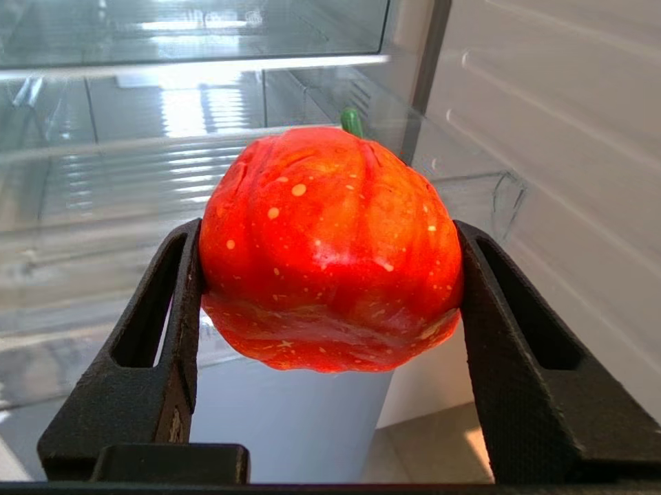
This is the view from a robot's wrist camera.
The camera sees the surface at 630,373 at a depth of 12.5 in.
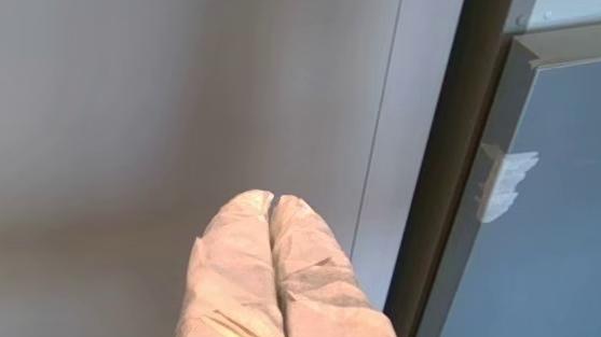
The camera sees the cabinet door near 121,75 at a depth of 24.2 in.
